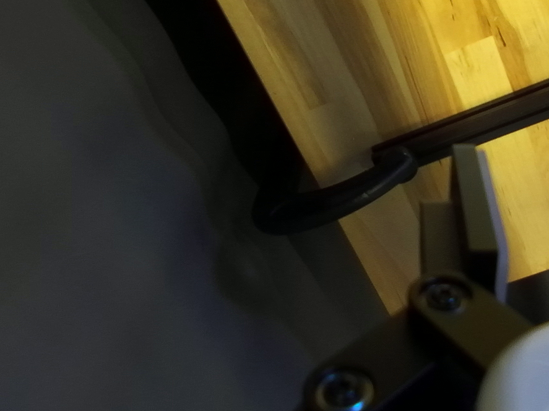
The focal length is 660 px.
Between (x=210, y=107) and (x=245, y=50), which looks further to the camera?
(x=210, y=107)

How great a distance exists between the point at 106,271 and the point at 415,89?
223 mm

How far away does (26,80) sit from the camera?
1.356 feet

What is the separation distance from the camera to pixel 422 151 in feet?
1.465

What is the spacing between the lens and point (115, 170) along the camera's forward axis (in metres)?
0.446

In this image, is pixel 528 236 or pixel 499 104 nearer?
pixel 499 104

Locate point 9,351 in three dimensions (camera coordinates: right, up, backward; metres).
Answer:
(-0.122, -0.069, -0.344)

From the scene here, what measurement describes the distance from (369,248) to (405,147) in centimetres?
9.5

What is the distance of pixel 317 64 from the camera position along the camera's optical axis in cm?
43.8

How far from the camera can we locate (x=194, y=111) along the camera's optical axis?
505 millimetres

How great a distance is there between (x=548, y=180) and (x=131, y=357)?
0.987 ft

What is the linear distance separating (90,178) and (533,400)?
386 millimetres

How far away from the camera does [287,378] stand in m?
0.502

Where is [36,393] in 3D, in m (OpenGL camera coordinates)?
(-0.111, -0.090, -0.348)

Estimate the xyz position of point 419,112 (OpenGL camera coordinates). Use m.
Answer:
(0.100, 0.064, -0.445)

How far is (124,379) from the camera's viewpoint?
0.390 m

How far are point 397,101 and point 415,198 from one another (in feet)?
0.252

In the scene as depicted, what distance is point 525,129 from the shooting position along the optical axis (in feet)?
1.437

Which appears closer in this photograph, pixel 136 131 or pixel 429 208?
pixel 429 208

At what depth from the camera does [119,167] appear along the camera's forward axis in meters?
0.450

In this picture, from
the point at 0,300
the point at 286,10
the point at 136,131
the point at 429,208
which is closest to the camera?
the point at 429,208

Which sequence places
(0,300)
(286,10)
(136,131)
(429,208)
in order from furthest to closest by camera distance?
(136,131) > (286,10) > (0,300) > (429,208)

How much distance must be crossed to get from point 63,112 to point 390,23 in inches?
8.20
